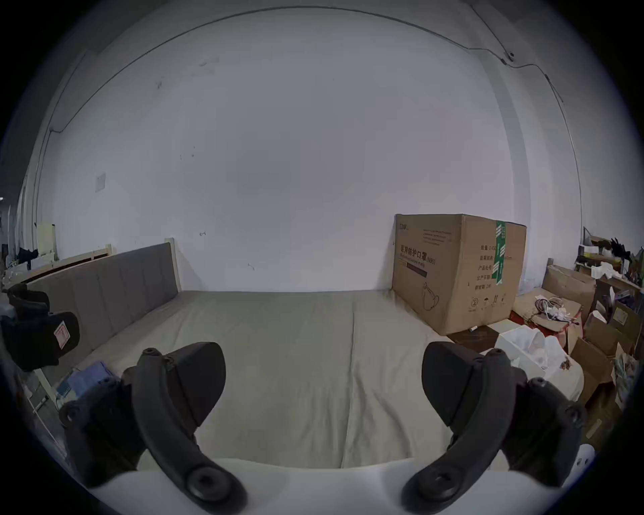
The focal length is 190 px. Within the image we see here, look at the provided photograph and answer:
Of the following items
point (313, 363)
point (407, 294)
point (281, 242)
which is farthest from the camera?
point (281, 242)

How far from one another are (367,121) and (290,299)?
3.983 feet

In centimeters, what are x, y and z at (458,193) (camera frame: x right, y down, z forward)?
(100.1, -47.1, 112.2)

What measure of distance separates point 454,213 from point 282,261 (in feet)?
4.133

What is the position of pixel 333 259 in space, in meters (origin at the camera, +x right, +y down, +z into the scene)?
(0.074, 0.009, 1.179)

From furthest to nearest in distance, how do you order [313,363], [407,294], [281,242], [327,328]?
[281,242], [407,294], [327,328], [313,363]

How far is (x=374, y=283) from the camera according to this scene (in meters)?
1.228

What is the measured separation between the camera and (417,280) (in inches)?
35.40

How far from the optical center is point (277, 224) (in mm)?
1116

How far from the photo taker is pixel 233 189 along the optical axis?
3.450 ft

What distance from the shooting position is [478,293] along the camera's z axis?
2.038 ft

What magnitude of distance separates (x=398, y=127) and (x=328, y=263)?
1.037m

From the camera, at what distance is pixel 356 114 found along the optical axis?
99.1 cm

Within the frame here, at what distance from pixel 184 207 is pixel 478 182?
2191mm

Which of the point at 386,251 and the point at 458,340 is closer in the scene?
the point at 458,340

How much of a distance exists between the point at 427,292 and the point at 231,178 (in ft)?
4.150

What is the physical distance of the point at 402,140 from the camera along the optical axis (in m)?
1.038

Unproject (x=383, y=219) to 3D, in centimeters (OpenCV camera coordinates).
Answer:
(38.7, -24.3, 115.0)

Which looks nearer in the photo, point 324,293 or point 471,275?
point 471,275

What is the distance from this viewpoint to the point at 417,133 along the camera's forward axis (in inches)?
40.34

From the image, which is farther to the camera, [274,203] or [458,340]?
[274,203]

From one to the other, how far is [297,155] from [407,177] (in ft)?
2.349

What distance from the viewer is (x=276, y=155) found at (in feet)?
3.379
